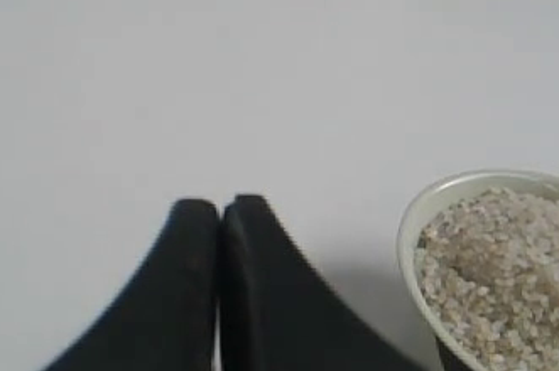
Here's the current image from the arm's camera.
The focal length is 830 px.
Looking at the gripper, is the rice off to its left or its right?
right
What distance along the pointing axis separates the jaws from the rice? Roughly is fine.
0.15 meters
